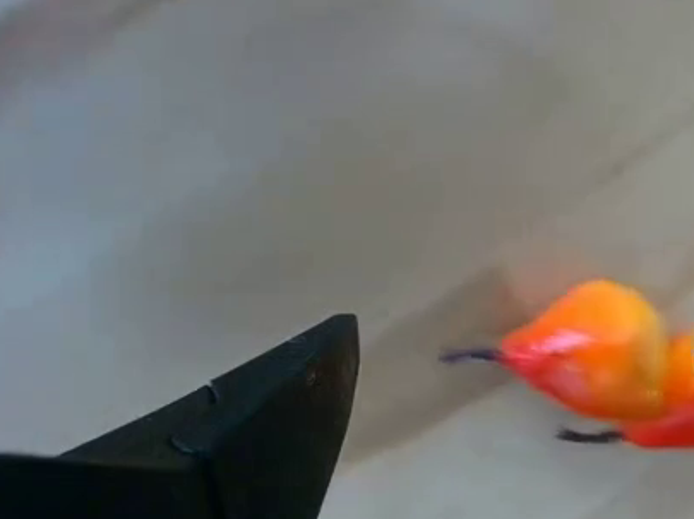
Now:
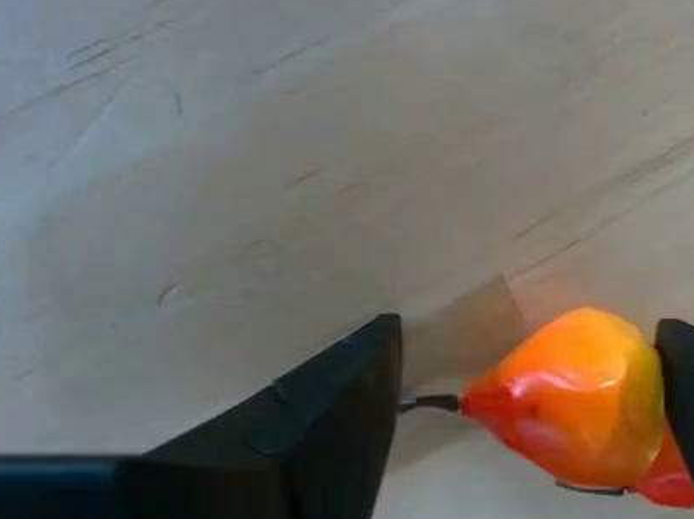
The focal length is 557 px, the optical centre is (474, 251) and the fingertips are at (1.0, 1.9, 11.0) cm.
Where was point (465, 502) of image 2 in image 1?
[491, 449]
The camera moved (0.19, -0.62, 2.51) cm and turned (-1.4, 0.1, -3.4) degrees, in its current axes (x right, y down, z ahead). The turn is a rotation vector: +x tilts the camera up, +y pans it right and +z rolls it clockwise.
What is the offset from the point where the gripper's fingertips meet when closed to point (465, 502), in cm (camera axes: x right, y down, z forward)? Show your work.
Match in image 1: (491, 449)
Lens distortion: small
With the camera's turn undone = (491, 449) rotated by (1.4, -0.1, 3.4) degrees = (479, 434)
Shift in y = 434 - 502 = -68 px
Pixels from centre = 434 - 251 = 183 px
Depth = (focal length * move down - pixels from centre * move ahead) / shift = (557 * (-0.62) - 183 * 2.51) / (-68) = (-345.34 - 459.33) / (-68) = -804.67 / (-68) = 11.8 cm
Right of the camera = (x - centre x) * depth / focal length = (465 - 474) * 11.8 / 557 = -0.2 cm
Down from the camera = (y - centre y) * depth / focal length = (502 - 251) * 11.8 / 557 = 5.3 cm
Offset = (right, down, depth) - fingertips = (-0.2, 5.3, 11.8) - (1.0, 1.9, 11.0) = (-1.2, 3.4, 0.8) cm
Would closing now pinch that exact spot? no
